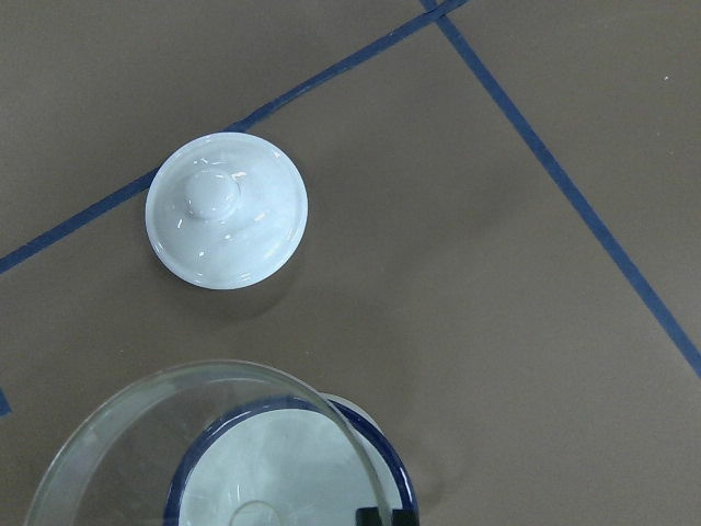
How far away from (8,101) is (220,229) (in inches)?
7.91

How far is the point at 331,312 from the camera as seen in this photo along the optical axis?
33.8cm

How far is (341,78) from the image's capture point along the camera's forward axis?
1.206 feet

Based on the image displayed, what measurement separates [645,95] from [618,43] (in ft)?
0.144

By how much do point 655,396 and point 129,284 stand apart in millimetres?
350

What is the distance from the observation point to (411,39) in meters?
0.371

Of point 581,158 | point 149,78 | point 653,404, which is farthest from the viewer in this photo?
point 149,78

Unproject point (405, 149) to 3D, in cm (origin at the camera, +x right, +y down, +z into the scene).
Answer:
(3.8, -8.1, 35.6)

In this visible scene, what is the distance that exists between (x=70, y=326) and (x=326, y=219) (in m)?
0.187

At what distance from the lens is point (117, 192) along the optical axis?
0.357m

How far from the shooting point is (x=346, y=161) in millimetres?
356

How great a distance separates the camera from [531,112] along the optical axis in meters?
0.357

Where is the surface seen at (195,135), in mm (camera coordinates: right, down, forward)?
(-111, -93, 363)

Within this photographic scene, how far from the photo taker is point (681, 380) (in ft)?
1.052

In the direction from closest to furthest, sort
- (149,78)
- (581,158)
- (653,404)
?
(653,404), (581,158), (149,78)

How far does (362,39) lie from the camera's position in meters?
0.372

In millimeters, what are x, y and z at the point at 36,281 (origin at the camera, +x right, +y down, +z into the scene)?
(-215, 10, 348)

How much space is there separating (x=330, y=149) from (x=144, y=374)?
0.645 feet

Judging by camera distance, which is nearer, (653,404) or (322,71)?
(653,404)

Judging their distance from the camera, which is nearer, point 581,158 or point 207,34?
point 581,158

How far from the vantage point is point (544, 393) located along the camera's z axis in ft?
1.058

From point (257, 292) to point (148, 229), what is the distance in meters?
0.083

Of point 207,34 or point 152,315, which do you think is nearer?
point 152,315
